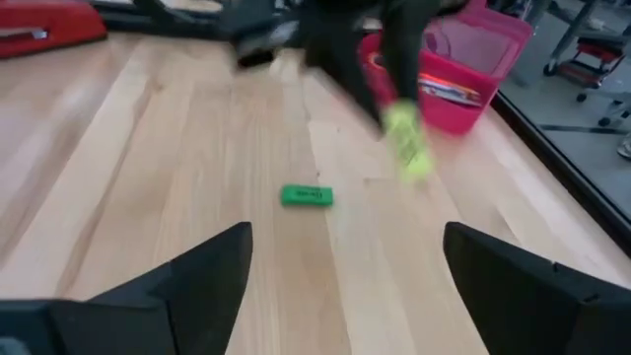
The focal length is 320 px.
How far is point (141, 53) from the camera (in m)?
0.450
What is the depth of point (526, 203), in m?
0.348
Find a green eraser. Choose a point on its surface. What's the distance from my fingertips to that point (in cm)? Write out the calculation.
Where the fingertips would meet: pixel (347, 233), depth ≈ 10.9 cm
Green eraser: pixel (307, 195), depth ≈ 29.9 cm
Ahead = object depth - fingertip depth = 29.9 - 10.9 = 19.0 cm
Right of the fingertips ≈ -2.0 cm
Down from the fingertips ≈ -0.3 cm
Distance = sqrt(ahead^2 + right^2 + down^2) = sqrt(19.0^2 + (-2.0)^2 + (-0.3)^2) = 19.1 cm
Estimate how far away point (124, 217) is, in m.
0.259
